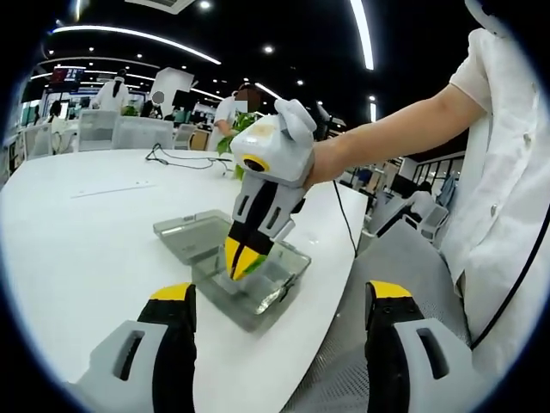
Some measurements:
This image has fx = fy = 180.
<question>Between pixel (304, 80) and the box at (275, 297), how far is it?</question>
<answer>496.3 cm.</answer>
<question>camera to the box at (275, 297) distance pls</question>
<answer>19.6 cm.</answer>
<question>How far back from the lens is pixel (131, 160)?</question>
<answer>59.7 cm.</answer>
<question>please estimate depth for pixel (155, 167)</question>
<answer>61.1 cm.</answer>
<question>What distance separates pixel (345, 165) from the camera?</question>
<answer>22.8 cm.</answer>
